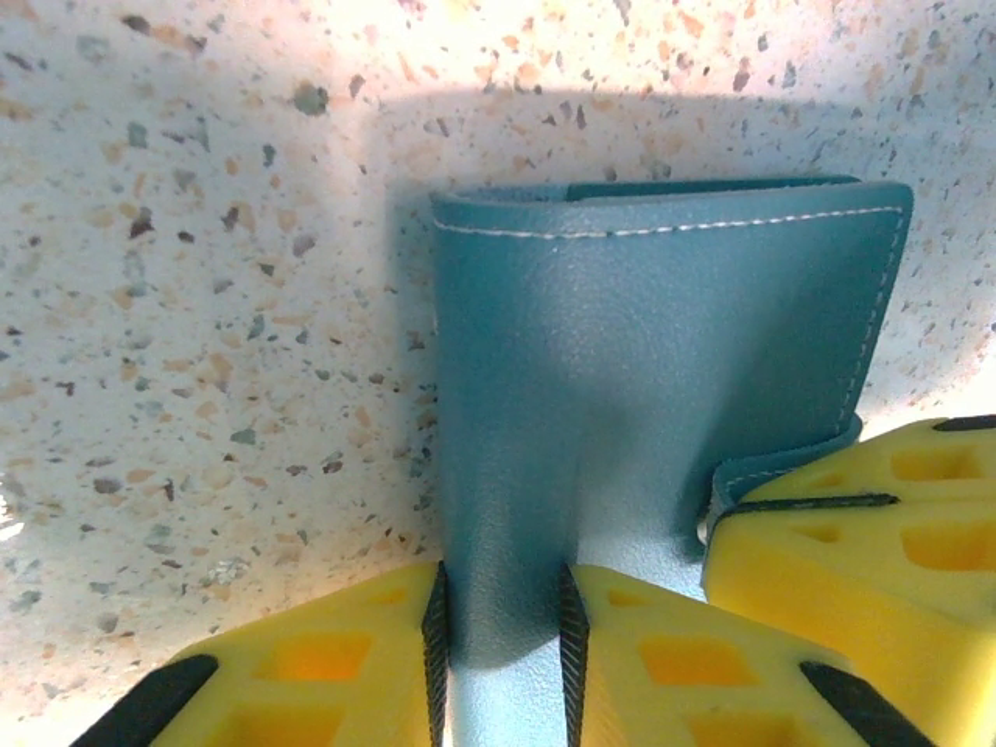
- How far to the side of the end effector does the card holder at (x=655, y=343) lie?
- 0.019m right
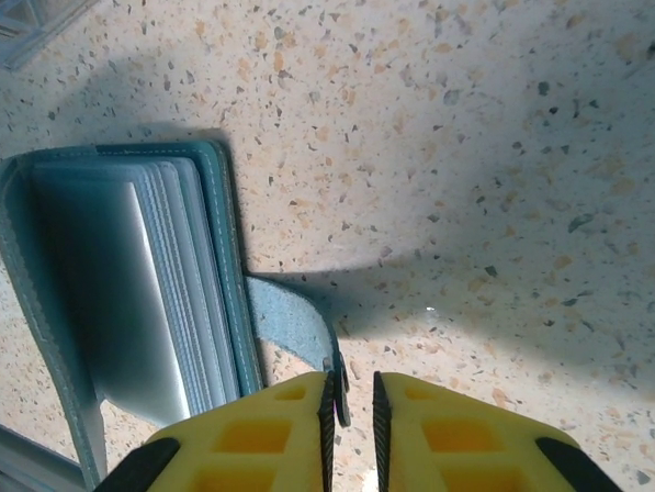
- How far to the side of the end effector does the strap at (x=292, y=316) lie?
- 0.018m left
